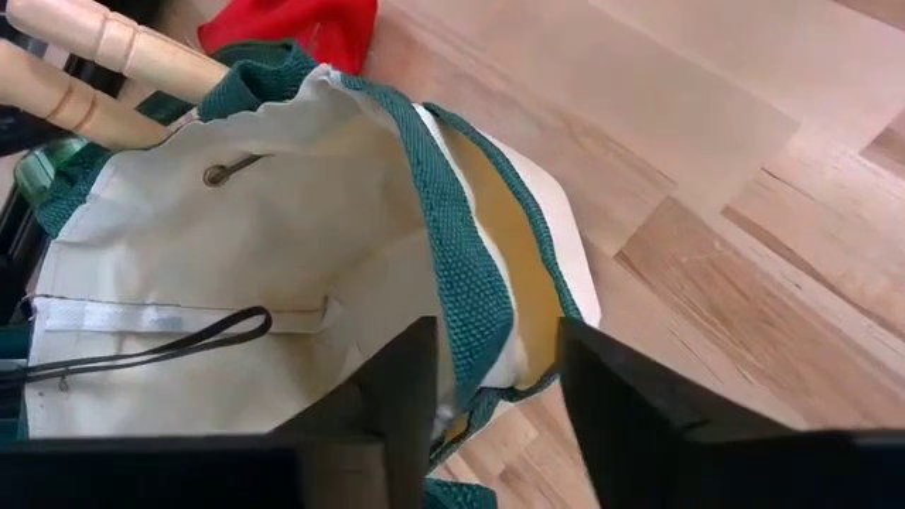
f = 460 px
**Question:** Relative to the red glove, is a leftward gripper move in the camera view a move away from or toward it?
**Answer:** toward

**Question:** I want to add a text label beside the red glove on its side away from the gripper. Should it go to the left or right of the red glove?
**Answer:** left

